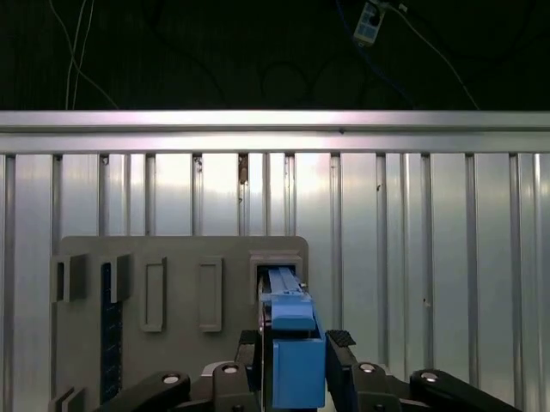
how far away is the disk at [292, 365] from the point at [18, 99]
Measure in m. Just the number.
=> 1.388
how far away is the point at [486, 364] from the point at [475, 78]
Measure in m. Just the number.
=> 1.160
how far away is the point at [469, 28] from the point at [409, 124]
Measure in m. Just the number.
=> 1.164
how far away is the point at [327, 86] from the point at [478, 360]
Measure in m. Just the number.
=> 1.011
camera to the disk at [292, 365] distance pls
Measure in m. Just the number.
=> 0.132
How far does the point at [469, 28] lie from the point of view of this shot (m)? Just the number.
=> 1.155
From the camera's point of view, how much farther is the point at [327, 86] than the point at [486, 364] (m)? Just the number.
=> 0.848
